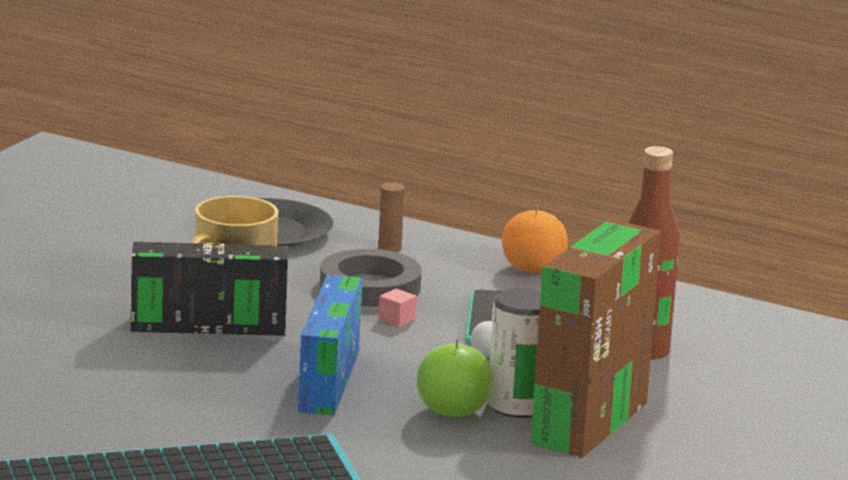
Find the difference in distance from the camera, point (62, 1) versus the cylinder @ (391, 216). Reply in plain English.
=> Point (62, 1) is farther by 3.55 m.
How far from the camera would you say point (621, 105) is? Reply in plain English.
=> Roughly 6.66 m.
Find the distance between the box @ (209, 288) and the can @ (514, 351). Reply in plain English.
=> roughly 0.38 m
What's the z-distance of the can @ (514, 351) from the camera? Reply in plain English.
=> About 3.19 m from the camera.
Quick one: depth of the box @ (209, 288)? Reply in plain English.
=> Close to 3.36 m.
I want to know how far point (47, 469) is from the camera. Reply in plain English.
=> Its depth is about 3.01 m.
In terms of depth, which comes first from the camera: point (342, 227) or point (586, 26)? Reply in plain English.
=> Point (342, 227), it seems.
